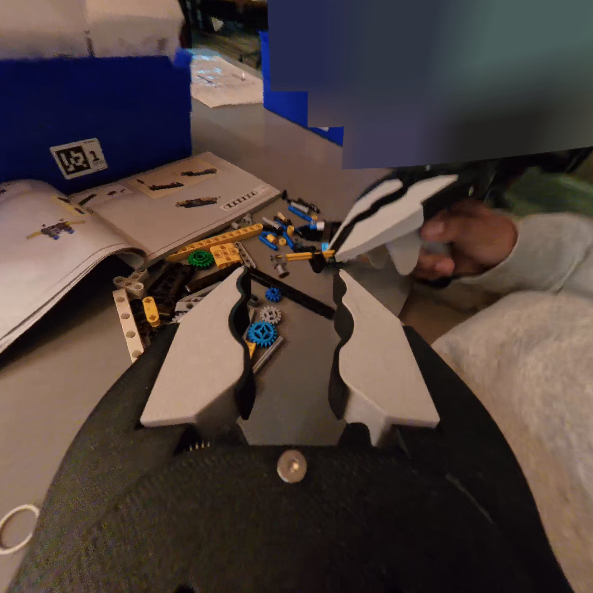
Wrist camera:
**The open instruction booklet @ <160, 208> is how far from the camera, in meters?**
0.250 meters.

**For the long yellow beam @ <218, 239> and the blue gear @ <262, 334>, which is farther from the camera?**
The long yellow beam.

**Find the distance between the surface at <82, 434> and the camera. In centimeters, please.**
5.9 centimeters.

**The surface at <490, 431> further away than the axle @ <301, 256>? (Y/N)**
N.

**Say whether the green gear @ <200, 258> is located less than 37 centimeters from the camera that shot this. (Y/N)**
Y.

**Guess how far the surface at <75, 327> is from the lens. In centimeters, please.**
17.0 centimeters.

